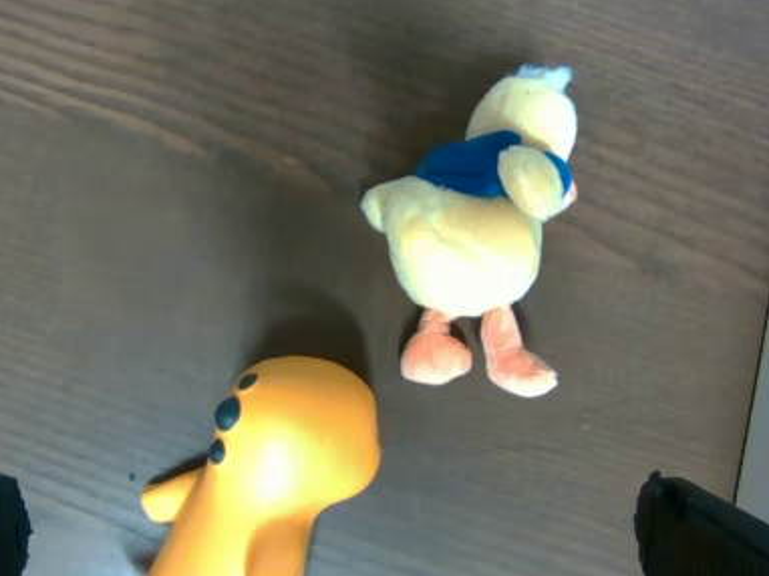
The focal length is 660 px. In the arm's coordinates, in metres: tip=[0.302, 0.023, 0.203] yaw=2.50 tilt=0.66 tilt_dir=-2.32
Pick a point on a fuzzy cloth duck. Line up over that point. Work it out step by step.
Fuzzy cloth duck: at (462, 216)
Where the gripper would land: (289, 450)
Gap right in the image: about 0.067 m
Gap up in the image: about 0.091 m
Image right, in the arm's axes = (cos(yaw), sin(yaw)) = (cos(2.50), sin(2.50)) = (-0.801, 0.598)
Image up, in the arm's axes = (-sin(yaw), cos(yaw)) = (-0.598, -0.801)
Move = gap right * image right + gap up * image up = 0.067 * (-0.801, 0.598) + 0.091 * (-0.598, -0.801) = (-0.108, -0.033) m
Target = tip + move = (0.302, 0.023) + (-0.108, -0.033) = (0.194, -0.010) m
Distance to move = sqrt((-0.108)^2 + (-0.033)^2) = 0.113 m
Lined up already (within 0.02 m)? 0.113 >= 0.02, so no
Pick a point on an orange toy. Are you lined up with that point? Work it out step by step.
Orange toy: at (294, 452)
Where the gripper would land: (289, 450)
Gap right in the image: about 0.002 m
Gap up in the image: about -0.001 m
Image right, in the arm's axes = (cos(yaw), sin(yaw)) = (cos(2.50), sin(2.50)) = (-0.801, 0.598)
Image up, in the arm's axes = (-sin(yaw), cos(yaw)) = (-0.598, -0.801)
Move = gap right * image right + gap up * image up = 0.002 * (-0.801, 0.598) + (-0.001) * (-0.598, -0.801) = (-0.001, 0.002) m
Target = tip + move = (0.302, 0.023) + (-0.001, 0.002) = (0.301, 0.025) m
Distance to move = sqrt((-0.001)^2 + 0.002^2) = 0.002 m
Lined up (within 0.02 m)? 0.002 < 0.02, so yes
